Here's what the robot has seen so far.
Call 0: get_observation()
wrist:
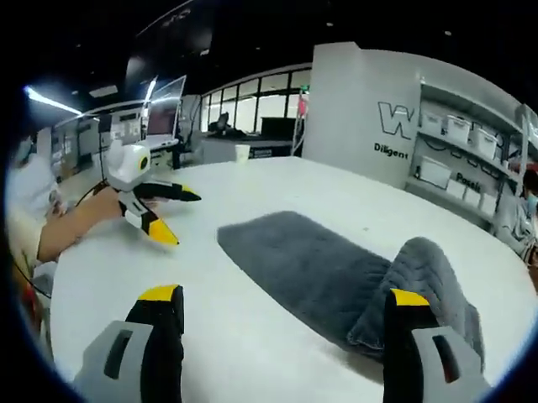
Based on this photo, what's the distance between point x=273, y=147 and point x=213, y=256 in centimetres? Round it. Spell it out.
two hundred sixty centimetres
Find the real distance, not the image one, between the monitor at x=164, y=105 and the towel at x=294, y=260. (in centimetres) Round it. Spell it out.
seventy-three centimetres
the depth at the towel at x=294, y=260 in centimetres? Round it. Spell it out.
twenty-four centimetres
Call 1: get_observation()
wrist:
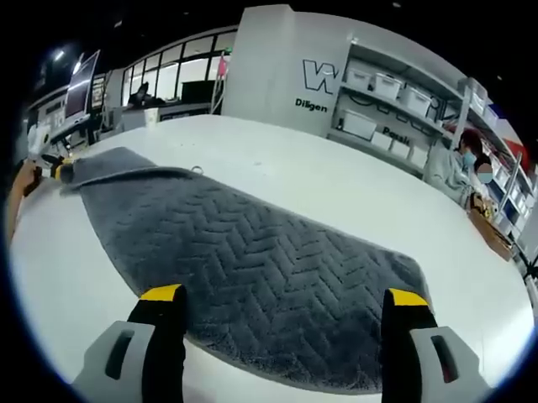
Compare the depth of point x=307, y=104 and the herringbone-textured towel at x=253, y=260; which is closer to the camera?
the herringbone-textured towel at x=253, y=260
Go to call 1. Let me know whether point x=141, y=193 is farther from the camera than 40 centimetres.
nope
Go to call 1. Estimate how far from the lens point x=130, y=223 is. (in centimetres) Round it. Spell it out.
fifteen centimetres
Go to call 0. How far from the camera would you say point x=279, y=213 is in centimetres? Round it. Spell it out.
thirty-seven centimetres
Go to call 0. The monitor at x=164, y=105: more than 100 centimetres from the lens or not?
nope
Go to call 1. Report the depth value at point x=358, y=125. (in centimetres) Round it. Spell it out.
one hundred seventy-seven centimetres
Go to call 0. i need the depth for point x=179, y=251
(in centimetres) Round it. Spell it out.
twenty-four centimetres
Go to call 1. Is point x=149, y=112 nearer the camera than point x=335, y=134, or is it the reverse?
point x=149, y=112
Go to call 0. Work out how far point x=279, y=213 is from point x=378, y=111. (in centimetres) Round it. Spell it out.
two hundred fifty centimetres
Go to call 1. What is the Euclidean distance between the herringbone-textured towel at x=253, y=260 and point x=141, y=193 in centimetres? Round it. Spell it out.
nineteen centimetres
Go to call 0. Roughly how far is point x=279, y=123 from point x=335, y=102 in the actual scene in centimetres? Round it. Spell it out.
one hundred forty-eight centimetres
